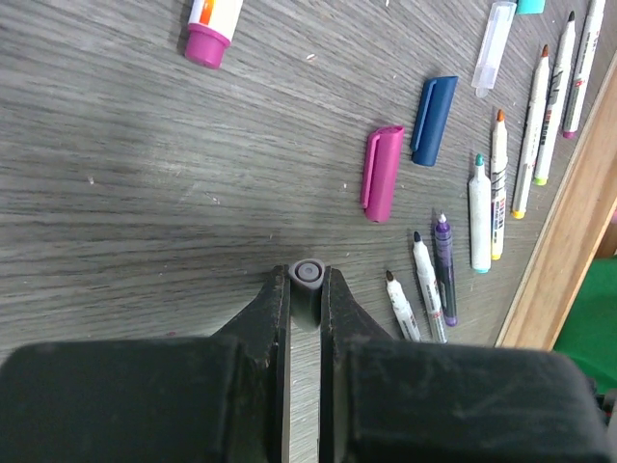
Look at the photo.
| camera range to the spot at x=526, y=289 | 42.7 cm |
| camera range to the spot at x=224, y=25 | 9.1 cm |
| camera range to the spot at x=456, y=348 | 3.4 cm |
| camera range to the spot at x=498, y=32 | 18.6 cm |
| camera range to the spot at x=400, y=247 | 21.0 cm |
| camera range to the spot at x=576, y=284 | 39.4 cm |
